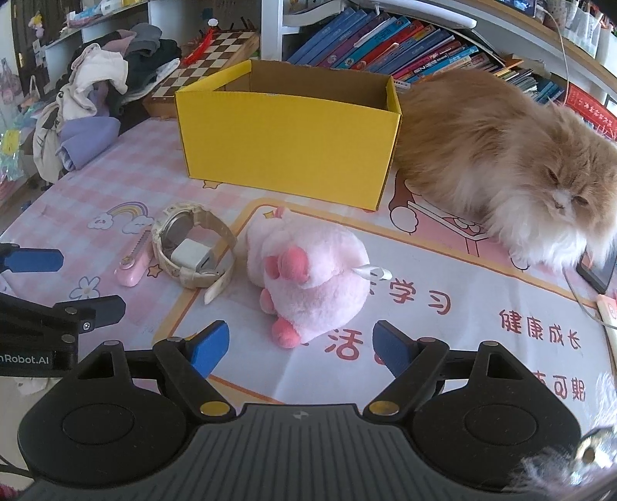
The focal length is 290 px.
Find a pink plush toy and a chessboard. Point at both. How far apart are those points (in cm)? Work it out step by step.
Pink plush toy: at (303, 261), depth ≈ 15.9 cm
Chessboard: at (232, 47), depth ≈ 49.1 cm
Difference in the image plane ≈ 47.5 cm
Depth difference = 49.1 - 15.9 = 33.2 cm
Total distance = √(difference in the image plane² + depth difference²) = √(47.5² + 33.2²) = 58.0 cm
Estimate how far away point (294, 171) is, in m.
0.297
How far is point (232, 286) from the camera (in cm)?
23.5
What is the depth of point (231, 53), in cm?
48.2
